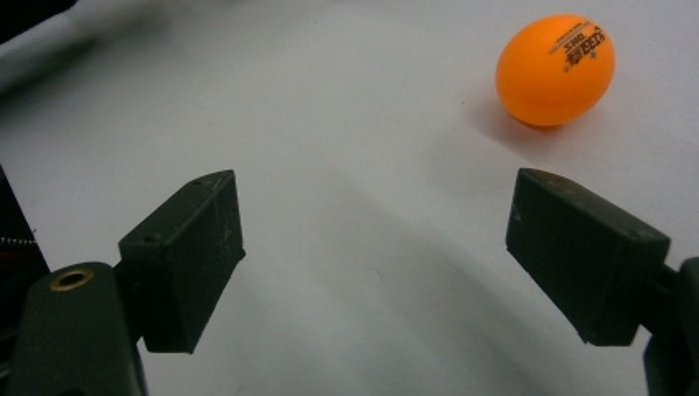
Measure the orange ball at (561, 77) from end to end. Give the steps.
Actual size ≈ 3.6 cm
Endpoints: (518, 33), (590, 106)
Apparent size = sqrt((590 - 518)^2 + (106 - 33)^2) = 103 px
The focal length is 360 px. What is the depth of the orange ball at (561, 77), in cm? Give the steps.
Depth = focal length * actual size / apparent size = 360 * 3.6 / 103 = 12.6 cm
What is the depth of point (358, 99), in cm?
18.0
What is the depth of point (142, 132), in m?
0.204
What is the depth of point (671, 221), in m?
0.122
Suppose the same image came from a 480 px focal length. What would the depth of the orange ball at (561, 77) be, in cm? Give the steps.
Depth = focal length * actual size / apparent size = 480 * 3.6 / 103 = 16.8 cm
